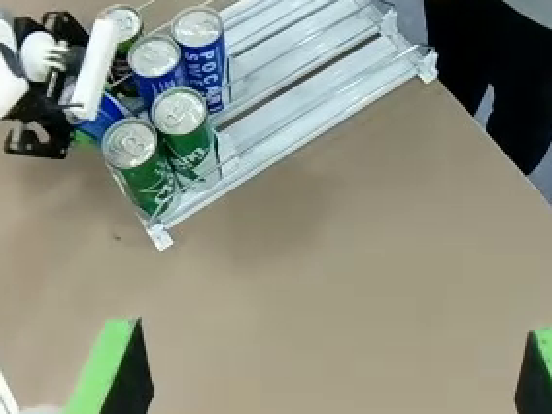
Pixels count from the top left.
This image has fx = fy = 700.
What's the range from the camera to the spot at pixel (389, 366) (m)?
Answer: Roughly 0.680 m.
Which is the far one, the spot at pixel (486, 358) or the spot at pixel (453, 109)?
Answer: The spot at pixel (453, 109), it's more distant.
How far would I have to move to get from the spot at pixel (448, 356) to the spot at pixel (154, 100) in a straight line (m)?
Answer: Straight line: 0.389 m.
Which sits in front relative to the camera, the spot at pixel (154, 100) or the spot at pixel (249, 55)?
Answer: Looks like the spot at pixel (154, 100).
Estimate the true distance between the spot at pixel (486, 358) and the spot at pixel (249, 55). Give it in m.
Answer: Straight line: 0.440 m.
